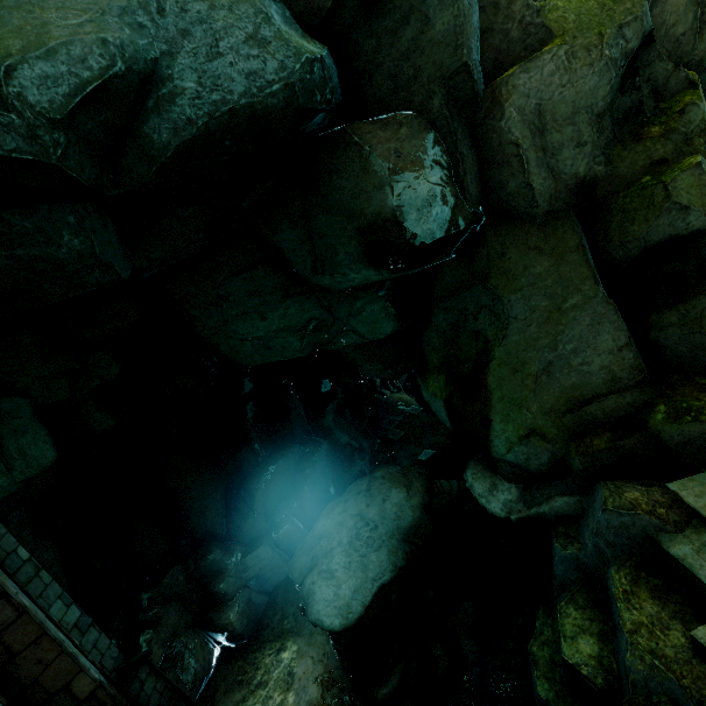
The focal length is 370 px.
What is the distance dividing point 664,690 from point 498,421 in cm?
486

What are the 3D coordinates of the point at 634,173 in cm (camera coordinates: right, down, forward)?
(602, -384, 810)

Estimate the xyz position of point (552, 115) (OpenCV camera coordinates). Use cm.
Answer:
(407, -482, 772)

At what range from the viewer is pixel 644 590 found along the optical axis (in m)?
6.28

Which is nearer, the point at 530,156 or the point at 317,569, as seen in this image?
the point at 530,156

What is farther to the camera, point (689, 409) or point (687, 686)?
point (689, 409)

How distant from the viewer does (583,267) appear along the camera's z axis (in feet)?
25.8

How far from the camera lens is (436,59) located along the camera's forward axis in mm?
7087

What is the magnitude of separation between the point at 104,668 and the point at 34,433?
16.9ft

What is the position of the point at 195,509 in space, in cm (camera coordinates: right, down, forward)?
(-766, 762, 1788)

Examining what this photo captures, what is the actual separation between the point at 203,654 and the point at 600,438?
703 inches

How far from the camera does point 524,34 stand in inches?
312

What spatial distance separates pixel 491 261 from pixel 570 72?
12.3 feet

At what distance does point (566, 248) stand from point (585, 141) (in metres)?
2.29

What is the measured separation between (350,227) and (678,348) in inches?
287

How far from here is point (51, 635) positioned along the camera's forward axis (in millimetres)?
4121

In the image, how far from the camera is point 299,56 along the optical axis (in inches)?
244

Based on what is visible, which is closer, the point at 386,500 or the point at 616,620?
the point at 616,620

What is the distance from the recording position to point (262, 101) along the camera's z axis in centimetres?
629

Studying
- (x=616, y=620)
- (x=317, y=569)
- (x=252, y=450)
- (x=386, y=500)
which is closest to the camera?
(x=616, y=620)

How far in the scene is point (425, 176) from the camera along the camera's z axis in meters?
7.50

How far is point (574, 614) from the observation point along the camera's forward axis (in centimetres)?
713

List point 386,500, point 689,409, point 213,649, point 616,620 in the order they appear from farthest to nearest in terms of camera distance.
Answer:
point 213,649 > point 386,500 > point 689,409 > point 616,620
